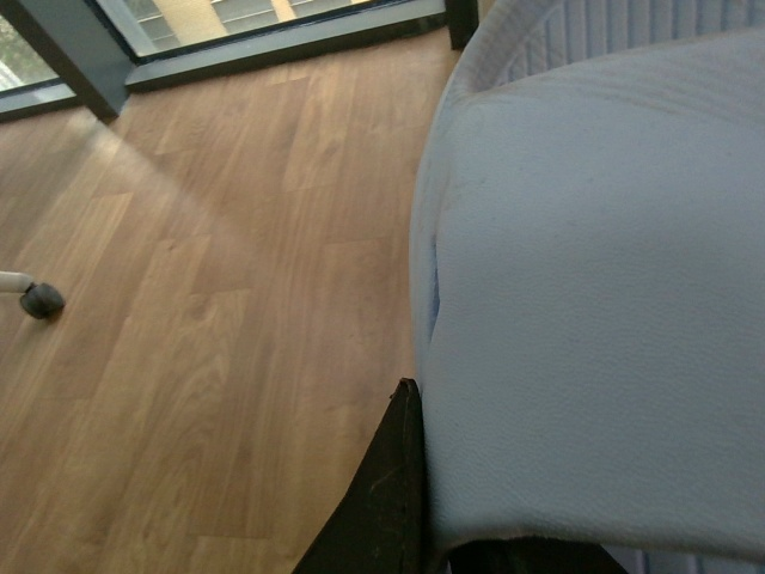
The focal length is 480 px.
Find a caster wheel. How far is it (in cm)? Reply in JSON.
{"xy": [43, 301], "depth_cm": 79.4}
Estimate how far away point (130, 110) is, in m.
1.122
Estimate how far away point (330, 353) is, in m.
0.613
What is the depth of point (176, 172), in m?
0.928
